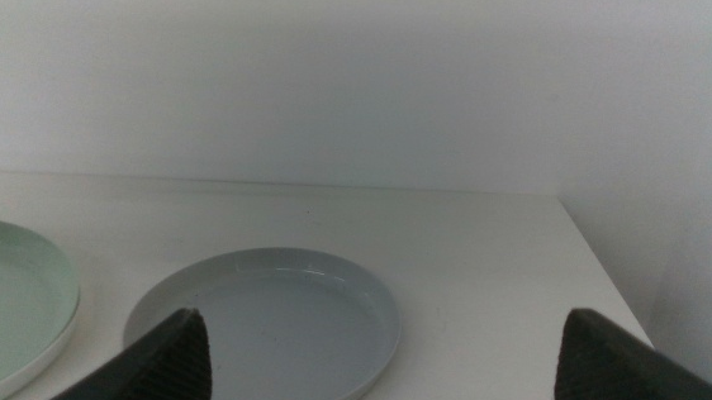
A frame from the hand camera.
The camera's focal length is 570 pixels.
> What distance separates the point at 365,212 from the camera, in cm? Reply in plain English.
From the viewpoint of this photo, the point at 365,212 is 60.3 cm away.
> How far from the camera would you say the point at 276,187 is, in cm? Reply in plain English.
Relative to the camera, the point at 276,187 sits at a depth of 65.4 cm.
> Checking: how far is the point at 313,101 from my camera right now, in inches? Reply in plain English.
The estimated depth of the point at 313,101 from the camera is 24.3 in.
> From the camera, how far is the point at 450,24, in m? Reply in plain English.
The camera sees the point at 450,24 at a depth of 0.581 m.
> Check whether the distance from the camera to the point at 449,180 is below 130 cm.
Yes
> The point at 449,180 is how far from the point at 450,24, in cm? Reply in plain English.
Straight-line distance, the point at 450,24 to the point at 449,180: 17.1 cm.
